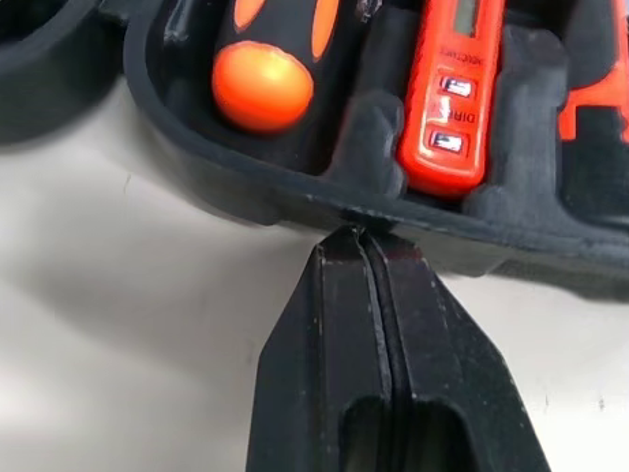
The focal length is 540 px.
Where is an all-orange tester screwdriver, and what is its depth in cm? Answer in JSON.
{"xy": [442, 148], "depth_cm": 10.4}
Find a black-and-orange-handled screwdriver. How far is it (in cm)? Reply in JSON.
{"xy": [281, 17], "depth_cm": 11.0}
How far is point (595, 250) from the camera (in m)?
0.091
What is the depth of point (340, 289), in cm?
7.3
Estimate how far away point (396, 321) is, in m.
0.067
